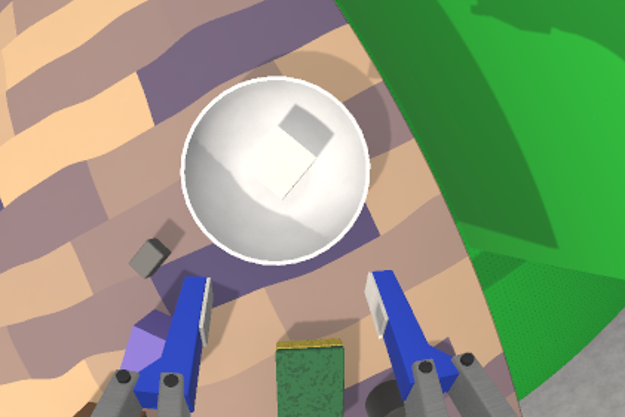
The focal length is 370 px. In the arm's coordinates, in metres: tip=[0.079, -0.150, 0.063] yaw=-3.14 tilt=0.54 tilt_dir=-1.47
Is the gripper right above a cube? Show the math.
Cube: pixel (278, 161)
Where the gripper would land: (288, 246)
Gap right in the picture ≈ -0.006 m
Gap up in the picture ≈ 0.064 m
Picture right, in the arm's axes = (cos(yaw), sin(yaw)) = (cos(-3.14), sin(-3.14)) = (-1.000, -0.002)
Picture up, in the arm's axes = (-sin(yaw), cos(yaw)) = (0.002, -1.000)
Move = gap right × picture right + gap up × picture up = -0.006 × (-1.000, -0.002) + 0.064 × (0.002, -1.000) = (0.006, -0.064) m
Goal = tip + move = (0.079, -0.150) + (0.006, -0.064) = (0.085, -0.214) m
Length of the move = √(0.006² + (-0.064)²) = 0.064 m
Lined up (within 0.02 m)? 0.064 ≥ 0.02, so no
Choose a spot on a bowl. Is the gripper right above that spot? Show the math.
Bowl: pixel (247, 201)
Where the gripper would land: (288, 246)
Gap right in the picture ≈ -0.033 m
Gap up in the picture ≈ 0.036 m
Picture right, in the arm's axes = (cos(yaw), sin(yaw)) = (cos(-3.14), sin(-3.14)) = (-1.000, -0.002)
Picture up, in the arm's axes = (-sin(yaw), cos(yaw)) = (0.002, -1.000)
Move = gap right × picture right + gap up × picture up = -0.033 × (-1.000, -0.002) + 0.036 × (0.002, -1.000) = (0.033, -0.036) m
Goal = tip + move = (0.079, -0.150) + (0.033, -0.036) = (0.112, -0.186) m
Length of the move = √(0.033² + (-0.036)²) = 0.049 m
Lined up (within 0.02 m)? 0.049 ≥ 0.02, so no
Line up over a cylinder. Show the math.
Cylinder: pixel (388, 414)
Where the gripper would land: (288, 246)
Gap right in the picture ≈ 0.078 m
Gap up in the picture ≈ -0.138 m
Picture right, in the arm's axes = (cos(yaw), sin(yaw)) = (cos(-3.14), sin(-3.14)) = (-1.000, -0.002)
Picture up, in the arm's axes = (-sin(yaw), cos(yaw)) = (0.002, -1.000)
Move = gap right × picture right + gap up × picture up = 0.078 × (-1.000, -0.002) + (-0.138) × (0.002, -1.000) = (-0.078, 0.138) m
Goal = tip + move = (0.079, -0.150) + (-0.078, 0.138) = (0.001, -0.012) m
Length of the move = √((-0.078)² + 0.138²) = 0.159 m
Lined up before the move (within 0.02 m)? 0.159 ≥ 0.02, so no
